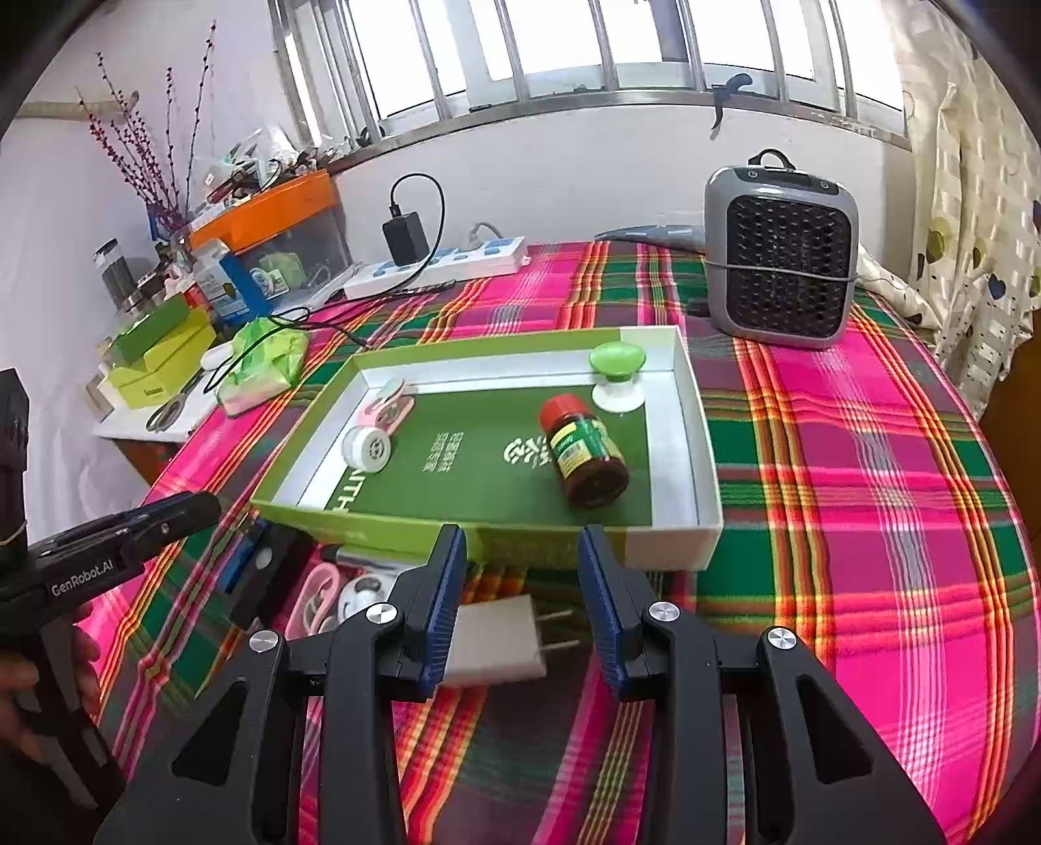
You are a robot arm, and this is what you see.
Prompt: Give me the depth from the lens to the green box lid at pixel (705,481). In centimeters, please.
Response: I'd estimate 16.2 centimeters.

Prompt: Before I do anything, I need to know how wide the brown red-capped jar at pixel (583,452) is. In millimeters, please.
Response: I'd estimate 29 millimeters.

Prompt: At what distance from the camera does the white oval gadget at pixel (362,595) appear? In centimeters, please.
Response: The depth is 14.9 centimeters.

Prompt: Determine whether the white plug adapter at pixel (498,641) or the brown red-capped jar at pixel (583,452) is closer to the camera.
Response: The white plug adapter is nearer the lens.

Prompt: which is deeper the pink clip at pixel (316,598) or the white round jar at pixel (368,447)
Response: Farther: the white round jar

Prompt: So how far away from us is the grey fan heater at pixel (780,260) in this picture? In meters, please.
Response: 0.206 meters or so.

